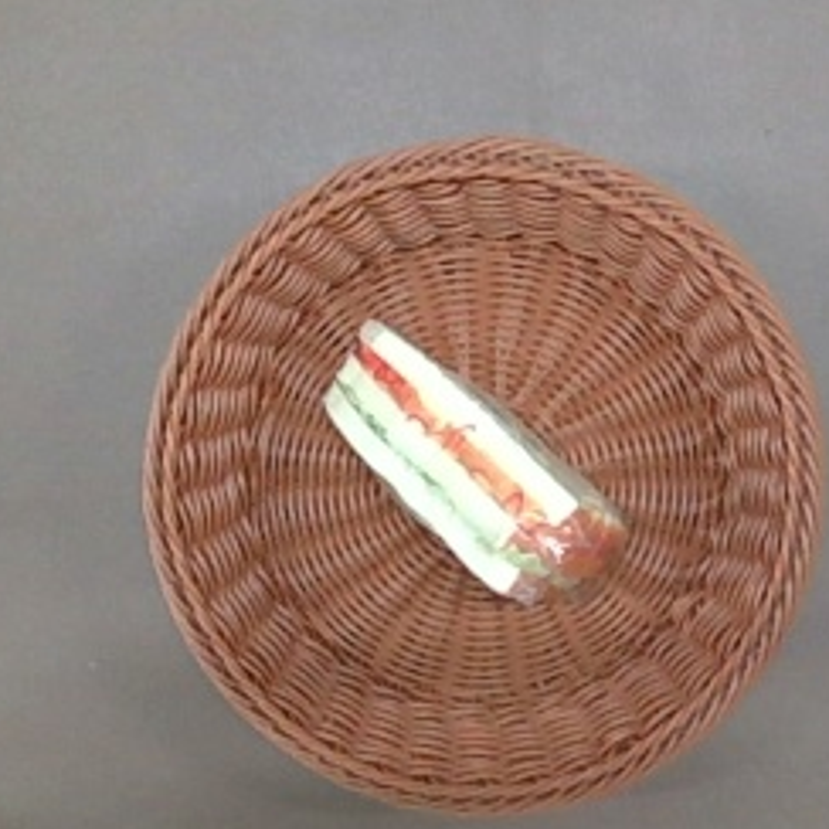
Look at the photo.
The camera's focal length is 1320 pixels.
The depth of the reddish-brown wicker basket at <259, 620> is 60.7 cm.
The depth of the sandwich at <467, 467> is 52.0 cm.
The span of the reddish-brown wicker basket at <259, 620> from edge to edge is 29.1 cm.
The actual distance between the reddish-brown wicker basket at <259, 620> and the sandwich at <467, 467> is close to 14.6 cm.
